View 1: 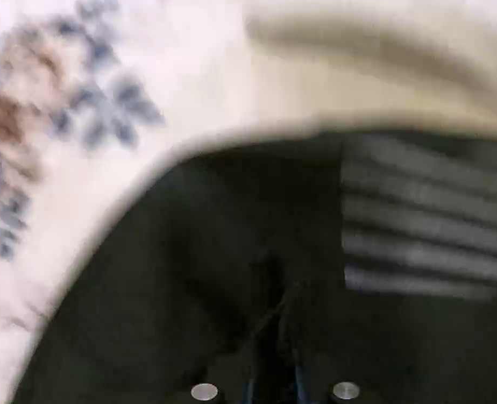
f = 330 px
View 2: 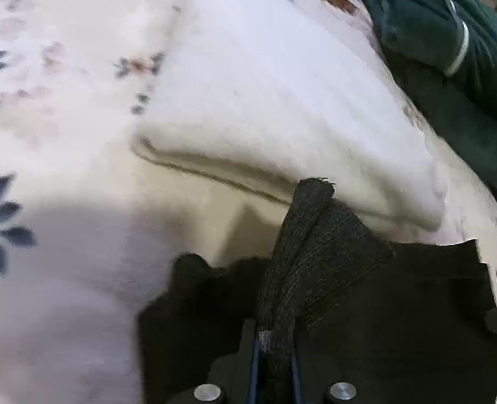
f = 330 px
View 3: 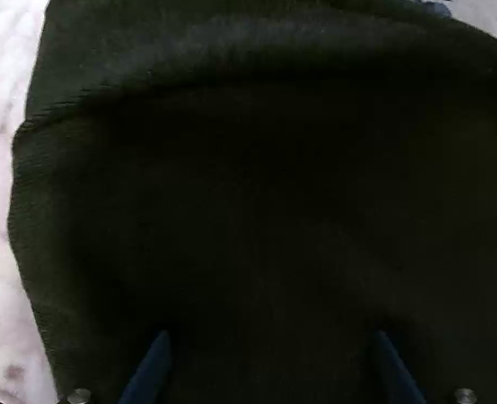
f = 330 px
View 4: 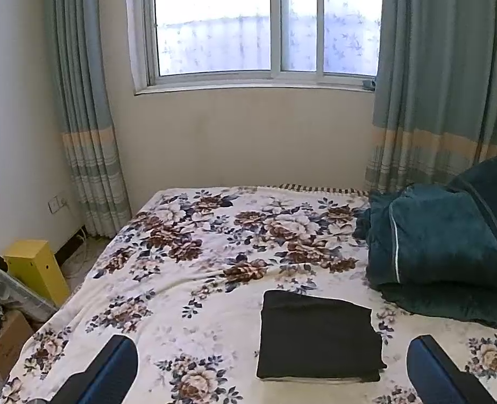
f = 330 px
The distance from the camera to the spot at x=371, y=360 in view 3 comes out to 0.116 metres.
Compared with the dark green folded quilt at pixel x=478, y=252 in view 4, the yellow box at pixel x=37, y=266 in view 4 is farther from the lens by 0.678 metres.
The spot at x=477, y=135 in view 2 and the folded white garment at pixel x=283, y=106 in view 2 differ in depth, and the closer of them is the folded white garment at pixel x=283, y=106 in view 2.
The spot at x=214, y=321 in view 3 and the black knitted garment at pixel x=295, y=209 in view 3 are 0.053 metres apart.
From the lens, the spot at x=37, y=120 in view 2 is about 0.167 metres away.
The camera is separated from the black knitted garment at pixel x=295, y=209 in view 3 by 0.126 metres.
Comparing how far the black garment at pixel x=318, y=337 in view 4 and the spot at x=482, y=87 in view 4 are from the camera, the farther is the spot at x=482, y=87 in view 4.
